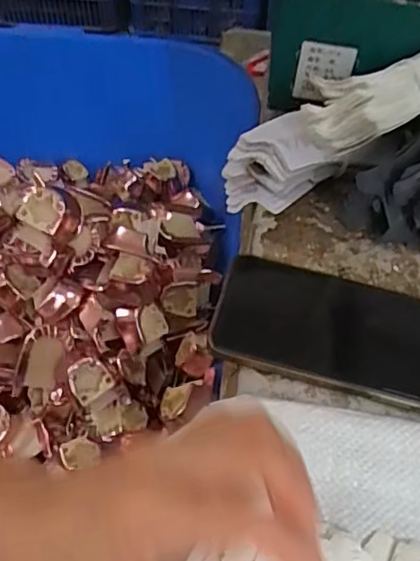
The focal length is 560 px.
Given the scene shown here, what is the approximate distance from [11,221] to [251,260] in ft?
0.561

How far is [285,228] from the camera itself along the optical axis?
0.408 m

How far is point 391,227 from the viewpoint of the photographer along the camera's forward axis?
0.388 metres

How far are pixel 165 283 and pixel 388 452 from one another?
0.214m

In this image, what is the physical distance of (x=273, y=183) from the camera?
41.2cm

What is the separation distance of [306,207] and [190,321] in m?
0.128

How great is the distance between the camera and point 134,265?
436 millimetres

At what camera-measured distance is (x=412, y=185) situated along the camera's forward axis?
36.9 cm

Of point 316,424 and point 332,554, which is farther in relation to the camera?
point 316,424

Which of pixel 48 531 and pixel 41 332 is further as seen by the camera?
pixel 41 332

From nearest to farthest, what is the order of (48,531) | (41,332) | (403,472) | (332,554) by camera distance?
(48,531)
(332,554)
(403,472)
(41,332)

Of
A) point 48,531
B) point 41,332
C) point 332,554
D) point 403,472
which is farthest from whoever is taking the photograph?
point 41,332

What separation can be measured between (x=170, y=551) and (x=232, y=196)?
0.299 metres

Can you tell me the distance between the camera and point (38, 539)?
191 millimetres

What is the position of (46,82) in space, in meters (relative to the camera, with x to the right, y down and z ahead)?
(-0.218, -0.258, 0.780)

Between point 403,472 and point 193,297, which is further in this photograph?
point 193,297

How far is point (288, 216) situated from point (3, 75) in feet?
1.758

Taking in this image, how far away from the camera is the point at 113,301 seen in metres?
0.432

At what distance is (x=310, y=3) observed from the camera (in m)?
0.430

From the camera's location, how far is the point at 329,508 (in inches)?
10.99

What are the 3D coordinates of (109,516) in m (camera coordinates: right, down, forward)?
(-0.034, 0.079, 0.181)

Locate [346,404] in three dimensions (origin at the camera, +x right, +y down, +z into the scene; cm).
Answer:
(7.8, 7.2, 32.0)

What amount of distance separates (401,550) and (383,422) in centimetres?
6.8
